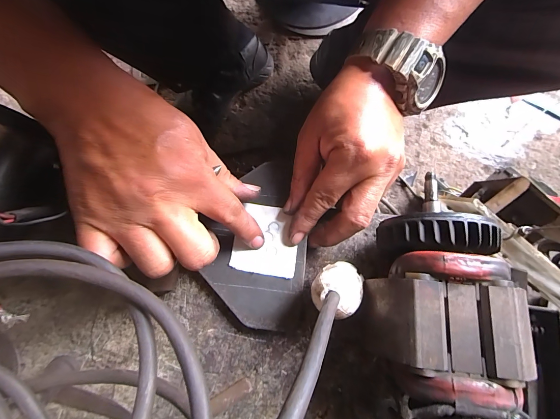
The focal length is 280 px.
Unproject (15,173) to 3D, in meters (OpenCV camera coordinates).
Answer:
(-0.186, -0.025, 0.199)

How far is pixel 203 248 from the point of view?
0.18m

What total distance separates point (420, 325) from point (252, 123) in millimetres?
536

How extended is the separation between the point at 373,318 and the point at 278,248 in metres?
0.09

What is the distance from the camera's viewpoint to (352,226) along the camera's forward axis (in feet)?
0.70

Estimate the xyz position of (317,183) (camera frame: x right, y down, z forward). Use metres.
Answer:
(0.029, -0.020, 0.217)

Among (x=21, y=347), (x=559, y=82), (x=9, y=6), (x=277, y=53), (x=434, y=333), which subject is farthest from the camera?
(x=277, y=53)

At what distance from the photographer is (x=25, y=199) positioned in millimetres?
204

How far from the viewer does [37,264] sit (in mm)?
133

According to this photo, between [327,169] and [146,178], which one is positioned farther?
[327,169]

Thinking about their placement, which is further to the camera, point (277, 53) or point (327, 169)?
point (277, 53)

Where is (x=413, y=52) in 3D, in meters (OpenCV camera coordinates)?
(0.097, -0.114, 0.206)

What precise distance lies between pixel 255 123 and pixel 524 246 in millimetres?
514

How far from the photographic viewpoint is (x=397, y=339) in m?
0.16

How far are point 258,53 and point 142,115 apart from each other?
48.7 cm

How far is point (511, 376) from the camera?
14.6cm

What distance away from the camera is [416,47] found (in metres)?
0.20

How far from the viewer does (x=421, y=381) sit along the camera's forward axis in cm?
15.5

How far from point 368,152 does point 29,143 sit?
240mm

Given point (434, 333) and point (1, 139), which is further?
point (1, 139)

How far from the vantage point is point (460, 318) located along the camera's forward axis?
0.524 feet

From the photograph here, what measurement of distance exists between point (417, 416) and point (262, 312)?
120 millimetres

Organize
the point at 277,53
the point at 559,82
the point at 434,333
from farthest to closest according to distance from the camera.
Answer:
the point at 277,53
the point at 559,82
the point at 434,333
